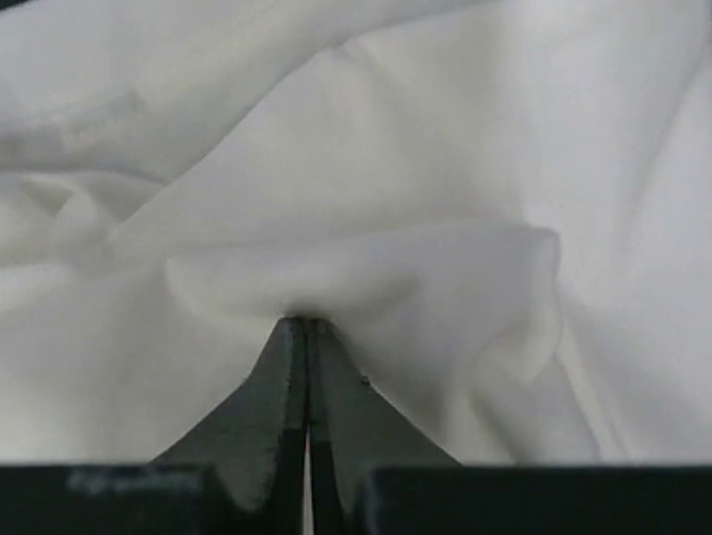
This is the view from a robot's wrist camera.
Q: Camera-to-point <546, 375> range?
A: ~15.3 centimetres
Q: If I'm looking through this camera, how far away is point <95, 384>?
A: ~14.6 centimetres
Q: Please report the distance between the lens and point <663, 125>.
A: ~15.5 centimetres
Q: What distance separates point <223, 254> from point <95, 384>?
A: ~3.7 centimetres
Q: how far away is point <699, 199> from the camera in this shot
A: ~15.6 centimetres
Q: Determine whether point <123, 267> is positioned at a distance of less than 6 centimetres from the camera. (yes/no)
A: No
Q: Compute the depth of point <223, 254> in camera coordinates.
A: ~15.1 centimetres
